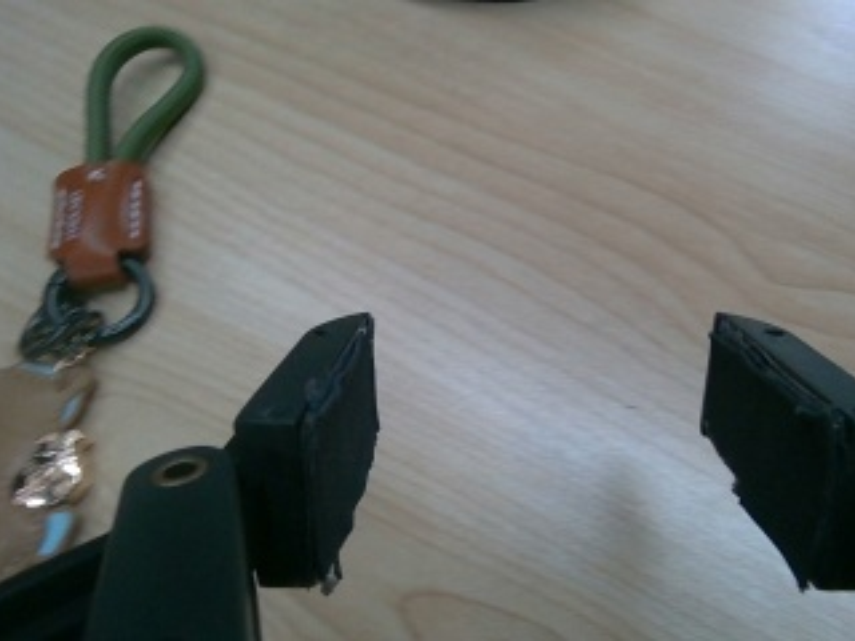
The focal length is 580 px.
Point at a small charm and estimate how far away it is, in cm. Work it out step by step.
Location: (52, 479)
Endpoints: (52, 434), (52, 506)
Size in pixels = 506 - 434 = 72 px
Actual size ≈ 1.9 cm
Depth = focal length · actual size / size in pixels = 580 · 1.9 / 72 = 15.3 cm
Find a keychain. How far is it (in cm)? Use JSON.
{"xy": [6, 492], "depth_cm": 14.2}
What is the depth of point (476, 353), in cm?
15.6
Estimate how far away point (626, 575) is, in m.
0.13
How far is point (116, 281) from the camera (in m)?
0.16
